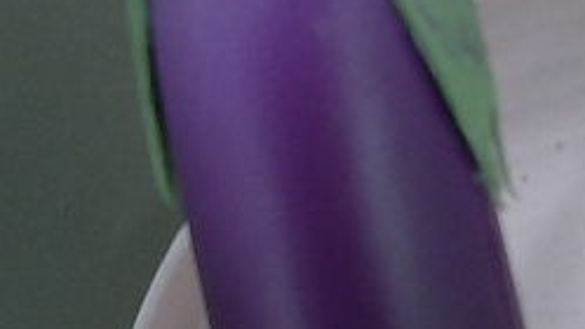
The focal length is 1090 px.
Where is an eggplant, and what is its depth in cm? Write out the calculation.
Pixel: (320, 158)
Edge pixels: (198, 269), (493, 212)
Size in the image = √((493 − 198)² + (269 − 212)²) = 300 px
Physical size ≈ 3.6 cm
Distance from the camera = focal length × physical size / size in the image = 1090 × 3.6 / 300 = 13.1 cm
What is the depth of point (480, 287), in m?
0.13
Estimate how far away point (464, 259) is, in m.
0.12
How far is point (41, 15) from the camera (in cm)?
22.7
